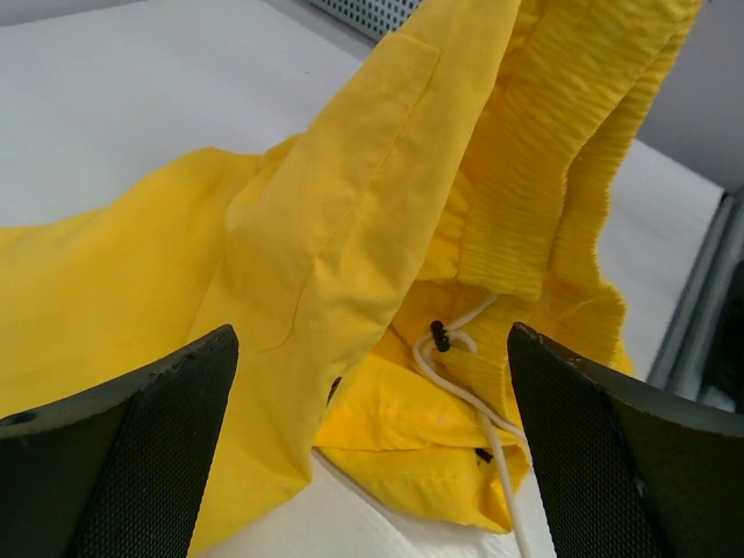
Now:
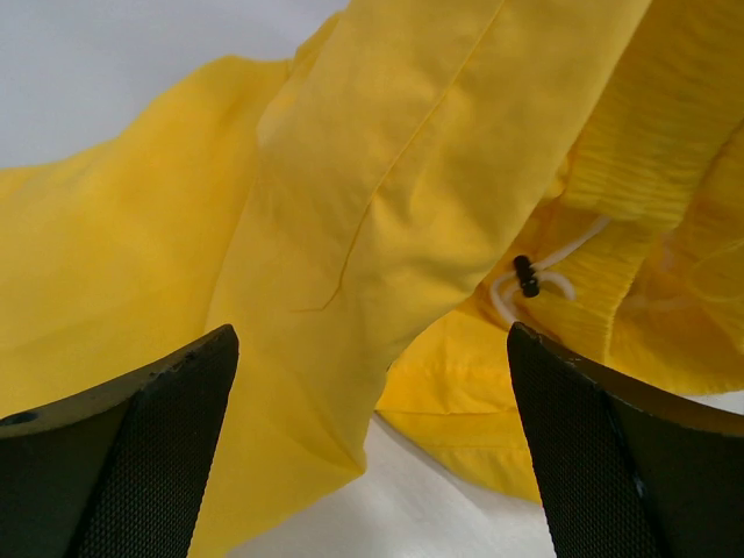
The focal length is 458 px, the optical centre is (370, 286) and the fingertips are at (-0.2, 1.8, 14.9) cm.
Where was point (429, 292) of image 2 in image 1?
[356, 322]
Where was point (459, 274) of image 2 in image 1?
[376, 312]
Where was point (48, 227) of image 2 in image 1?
[37, 276]
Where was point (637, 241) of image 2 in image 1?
[521, 309]
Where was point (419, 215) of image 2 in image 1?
[346, 270]
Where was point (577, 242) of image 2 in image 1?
[477, 310]
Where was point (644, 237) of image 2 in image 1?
[525, 306]
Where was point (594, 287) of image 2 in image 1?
[491, 343]
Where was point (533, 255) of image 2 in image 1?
[445, 320]
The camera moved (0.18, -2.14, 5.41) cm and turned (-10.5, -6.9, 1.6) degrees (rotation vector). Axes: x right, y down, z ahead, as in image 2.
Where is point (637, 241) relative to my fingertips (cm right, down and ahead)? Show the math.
Match in image 1: (521, 309)
Lens distortion: small
With the camera's turn undone = (521, 309) rotated by (10.5, 6.9, -1.6) degrees = (586, 218)
Shift in x = 586 - 637 = -51 px
Pixels from centre = 586 - 370 = 216 px
Depth = (focal length · move right - pixels from centre · move ahead) / shift = (458 · 0.18 - 216 · 5.41) / (-51) = (82.44 - 1168.56) / (-51) = -1086.12 / (-51) = 21.3 cm
Right of the camera ≈ 12.6 cm
Down from the camera ≈ -2.2 cm
From the fingertips = (right, down, depth) - fingertips = (12.6, -2.2, 21.3) - (-0.2, 1.8, 14.9) = (12.8, -4.0, 6.4) cm
Is that point where the fingertips would close? no
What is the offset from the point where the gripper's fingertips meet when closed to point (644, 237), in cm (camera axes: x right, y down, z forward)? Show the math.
Match in image 1: (525, 306)
Lens distortion: small
With the camera's turn undone = (525, 306) rotated by (10.5, 6.9, -1.6) degrees = (591, 215)
Shift in x = 591 - 644 = -53 px
Pixels from centre = 591 - 370 = 221 px
Depth = (focal length · move right - pixels from centre · move ahead) / shift = (458 · 0.18 - 221 · 5.41) / (-53) = (82.44 - 1195.61) / (-53) = -1113.17 / (-53) = 21.0 cm
Right of the camera ≈ 12.7 cm
Down from the camera ≈ -2.3 cm
From the fingertips = (right, down, depth) - fingertips = (12.7, -2.3, 21.0) - (-0.2, 1.8, 14.9) = (12.9, -4.1, 6.1) cm
Is that point where the fingertips would close? no
